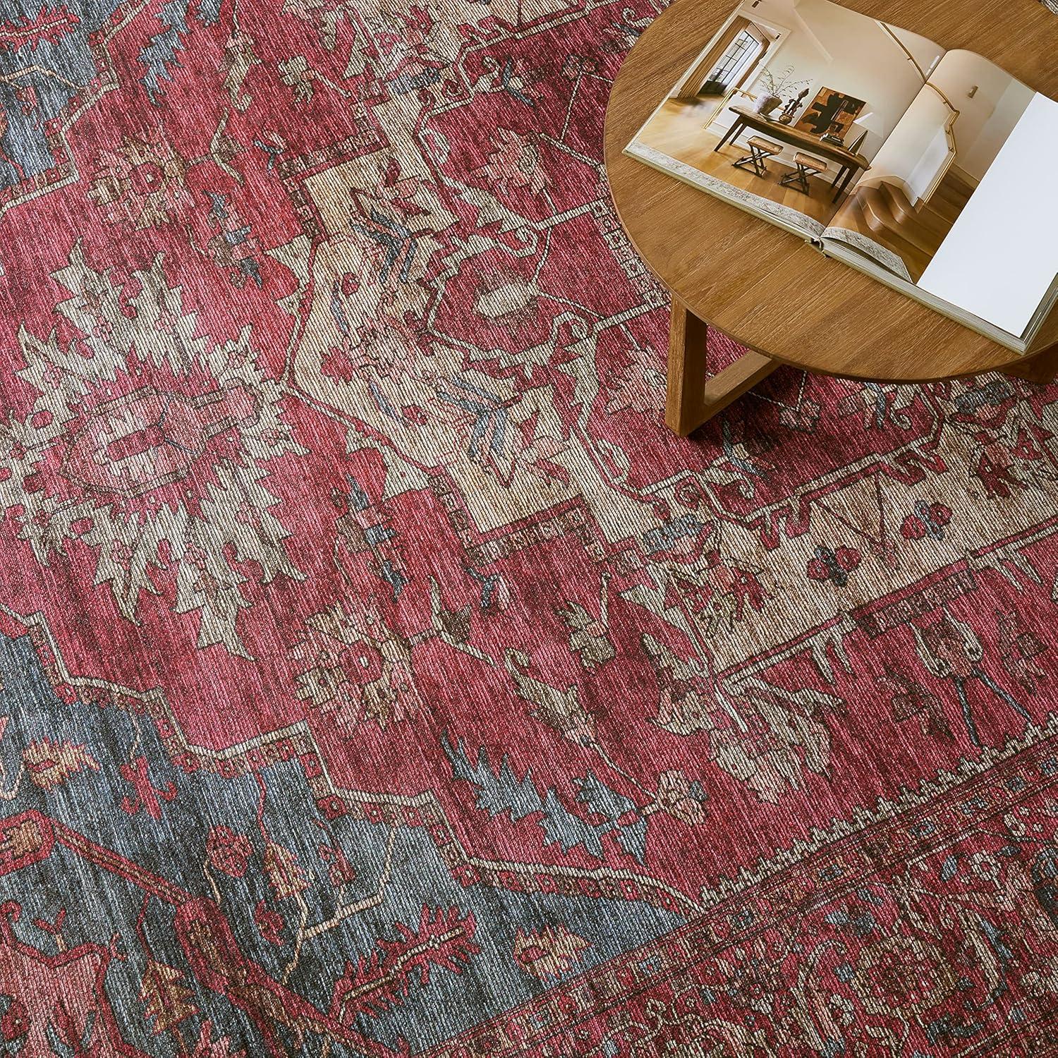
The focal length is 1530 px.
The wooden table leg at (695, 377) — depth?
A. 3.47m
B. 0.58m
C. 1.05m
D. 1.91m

D

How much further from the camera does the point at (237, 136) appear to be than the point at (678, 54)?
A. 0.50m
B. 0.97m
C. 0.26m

A

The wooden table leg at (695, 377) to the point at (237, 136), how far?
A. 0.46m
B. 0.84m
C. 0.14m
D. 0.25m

B

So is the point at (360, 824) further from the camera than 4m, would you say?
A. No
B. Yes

A

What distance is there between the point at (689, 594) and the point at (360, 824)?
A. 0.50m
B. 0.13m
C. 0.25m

A

